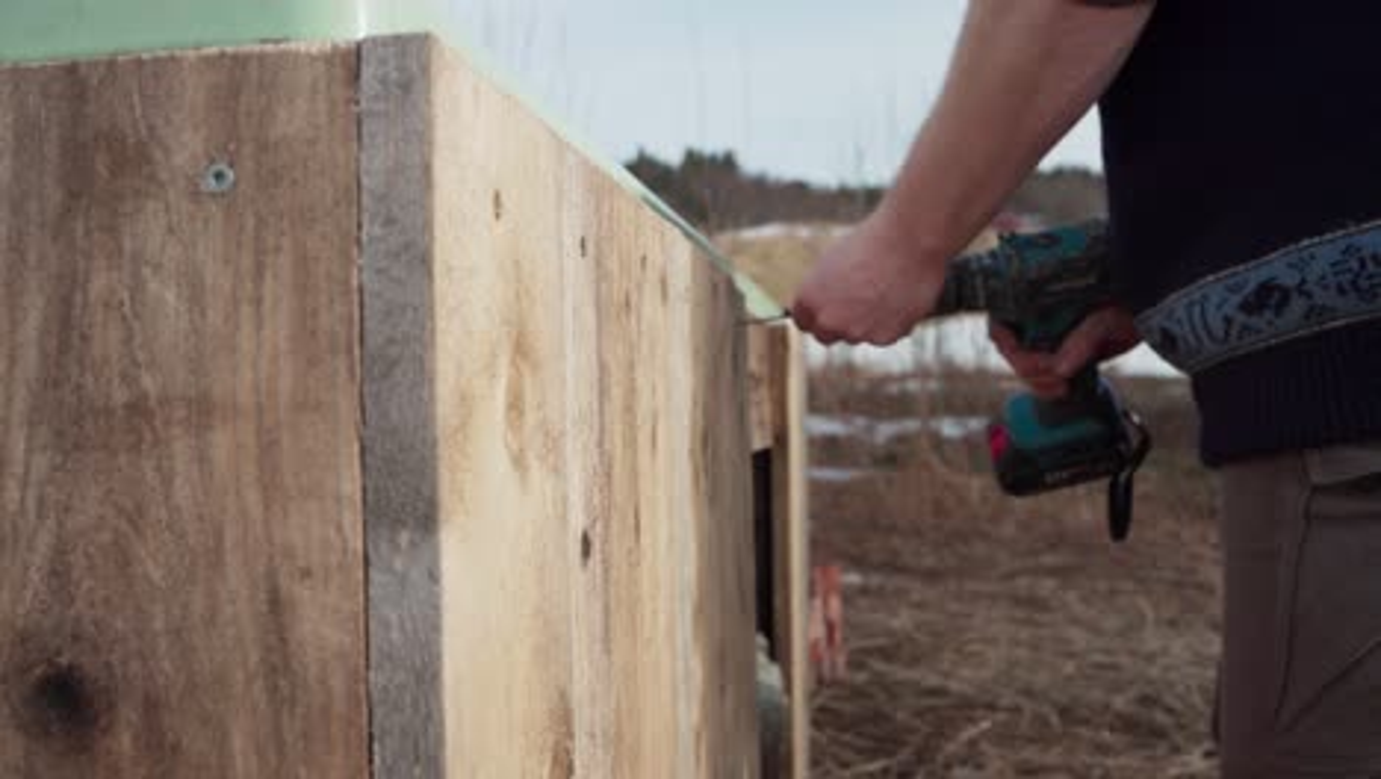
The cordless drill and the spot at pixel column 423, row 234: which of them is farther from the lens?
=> cordless drill
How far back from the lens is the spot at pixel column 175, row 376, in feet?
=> 4.0
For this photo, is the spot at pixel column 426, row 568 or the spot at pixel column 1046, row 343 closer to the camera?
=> spot at pixel column 426, row 568
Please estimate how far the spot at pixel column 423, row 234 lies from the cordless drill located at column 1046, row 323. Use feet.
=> 2.6
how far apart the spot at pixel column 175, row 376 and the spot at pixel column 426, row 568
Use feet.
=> 0.5
